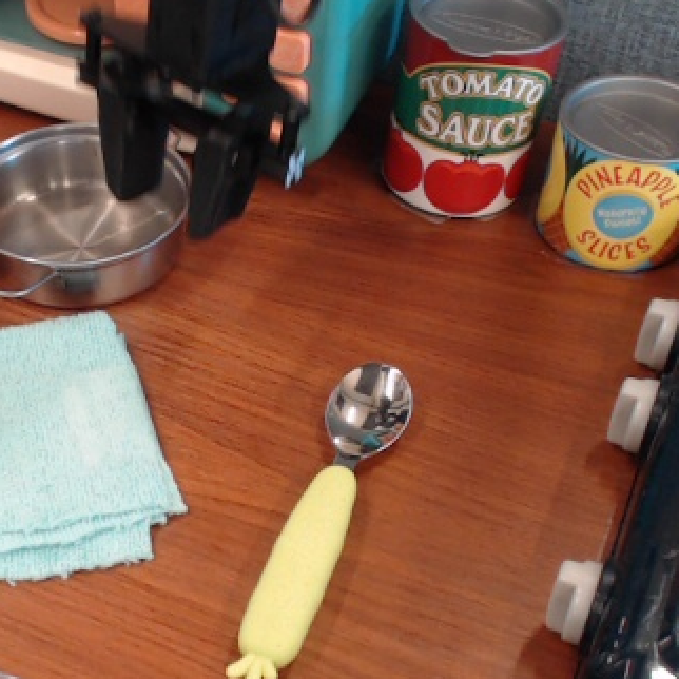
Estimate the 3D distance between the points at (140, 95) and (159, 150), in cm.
3.4
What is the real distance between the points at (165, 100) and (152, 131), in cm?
2.6
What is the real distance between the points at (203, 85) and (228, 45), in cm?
1.7
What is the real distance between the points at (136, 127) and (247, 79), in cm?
5.4
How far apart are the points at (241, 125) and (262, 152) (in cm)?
1.2
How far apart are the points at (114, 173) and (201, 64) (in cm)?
6.9
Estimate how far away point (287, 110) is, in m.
0.450
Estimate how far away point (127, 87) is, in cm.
48.4
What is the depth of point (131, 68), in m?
0.481
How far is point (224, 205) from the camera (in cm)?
47.9
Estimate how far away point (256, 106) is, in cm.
45.1
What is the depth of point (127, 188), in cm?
51.1
